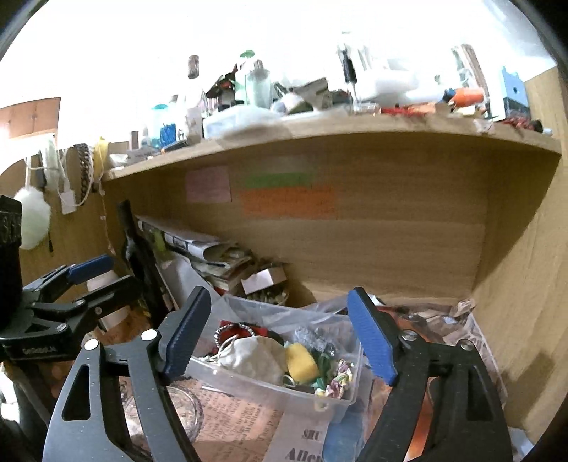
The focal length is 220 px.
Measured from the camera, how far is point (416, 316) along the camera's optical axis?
15.02 inches

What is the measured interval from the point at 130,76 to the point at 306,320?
1003mm

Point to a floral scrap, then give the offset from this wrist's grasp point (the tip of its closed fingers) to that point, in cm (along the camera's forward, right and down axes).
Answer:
(339, 382), offset (8.9, 7.4, 14.3)

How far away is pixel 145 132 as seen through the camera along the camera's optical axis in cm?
36.1

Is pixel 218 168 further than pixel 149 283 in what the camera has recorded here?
Yes

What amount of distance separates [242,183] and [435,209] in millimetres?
397

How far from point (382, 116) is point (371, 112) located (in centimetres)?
1.6

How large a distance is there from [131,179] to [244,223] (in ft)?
1.032

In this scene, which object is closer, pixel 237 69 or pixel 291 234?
pixel 237 69

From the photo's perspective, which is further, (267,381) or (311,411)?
(267,381)

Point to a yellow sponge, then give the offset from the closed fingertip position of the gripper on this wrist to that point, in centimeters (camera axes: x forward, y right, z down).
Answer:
(302, 361), offset (10.9, 2.8, 11.8)

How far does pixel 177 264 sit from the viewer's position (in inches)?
16.43

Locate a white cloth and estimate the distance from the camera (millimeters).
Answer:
(249, 355), 239 millimeters

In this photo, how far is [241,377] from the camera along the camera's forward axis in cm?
22.0

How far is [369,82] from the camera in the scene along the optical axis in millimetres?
168

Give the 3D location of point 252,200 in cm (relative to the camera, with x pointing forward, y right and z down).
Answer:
(47.1, -5.8, -7.7)

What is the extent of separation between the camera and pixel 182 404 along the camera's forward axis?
0.228 metres

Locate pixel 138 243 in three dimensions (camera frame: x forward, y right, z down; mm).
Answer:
(368, -276, 15)

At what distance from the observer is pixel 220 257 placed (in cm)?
45.9

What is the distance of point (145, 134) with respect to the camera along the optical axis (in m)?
0.361
